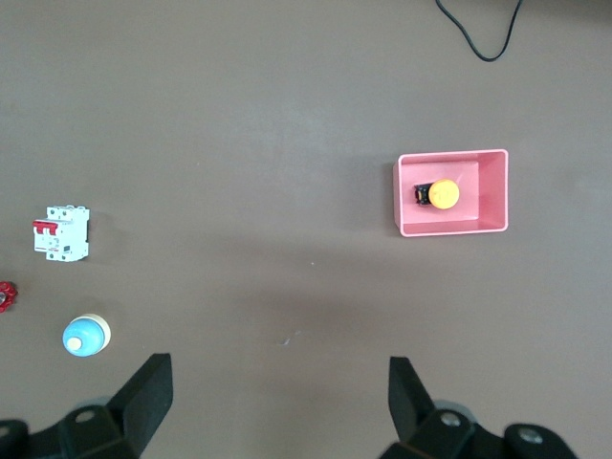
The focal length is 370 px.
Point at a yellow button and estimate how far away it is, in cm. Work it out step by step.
Location: (445, 190)
Edges: (428, 194), (459, 194)
Size in pixels = 459 - 428 = 31 px
Real size ≈ 3.9 cm
Distance from the camera = focal length × real size / size in pixels = 370 × 3.9 / 31 = 46.5 cm
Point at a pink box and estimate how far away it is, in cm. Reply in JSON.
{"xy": [479, 171], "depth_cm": 55.4}
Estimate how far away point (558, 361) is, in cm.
59.1
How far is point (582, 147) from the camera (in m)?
0.549
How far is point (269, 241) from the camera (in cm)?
57.3
